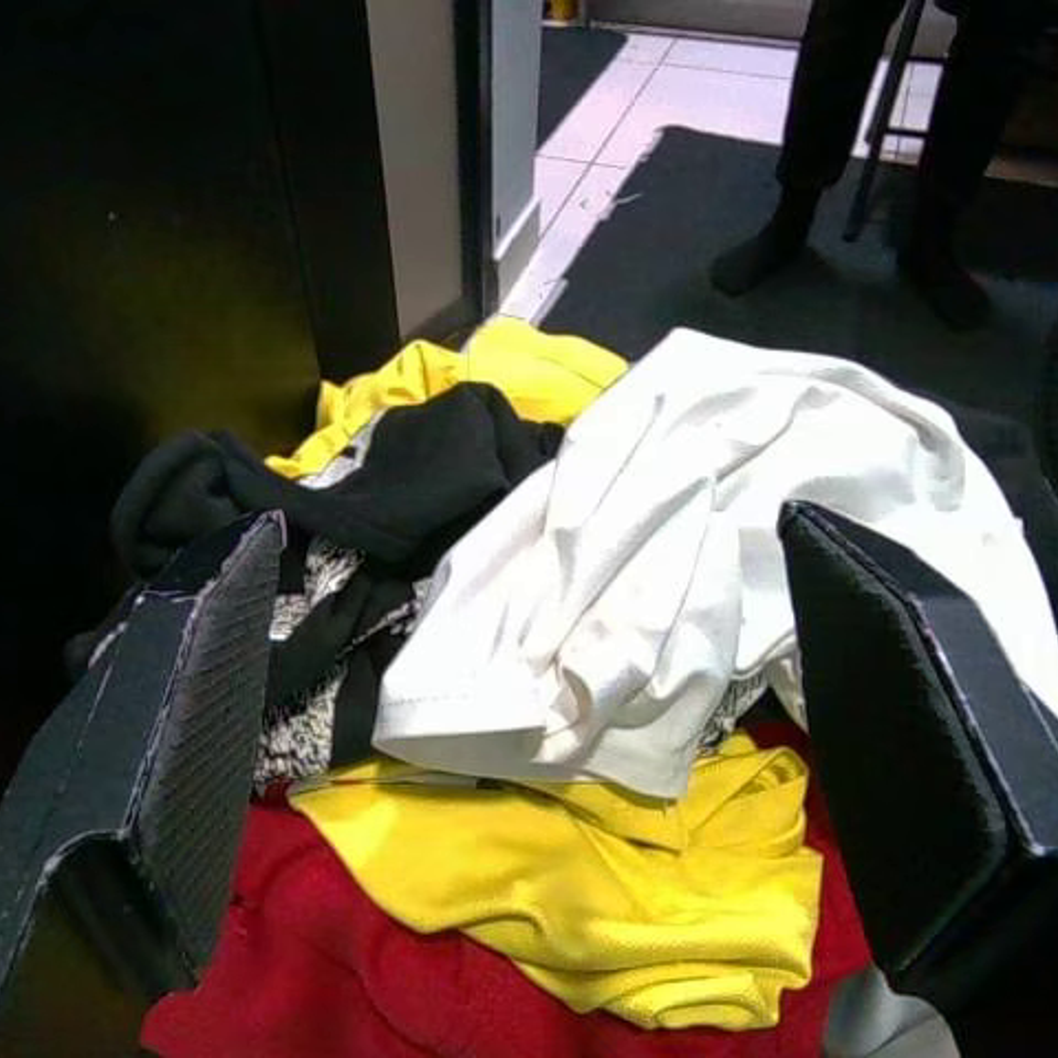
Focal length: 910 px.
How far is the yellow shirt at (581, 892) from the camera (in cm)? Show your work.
Real span: about 14.7 cm
Opposite edges: (381, 907), (819, 876)
Span in the image = sqrt((819 - 381)^2 + (907 - 876)^2) = 439 px
Depth = focal length * real span / span in the image = 910 * 14.7 / 439 = 30.5 cm
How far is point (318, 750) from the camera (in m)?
0.293
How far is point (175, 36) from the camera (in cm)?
31.2
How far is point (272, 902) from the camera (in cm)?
30.2
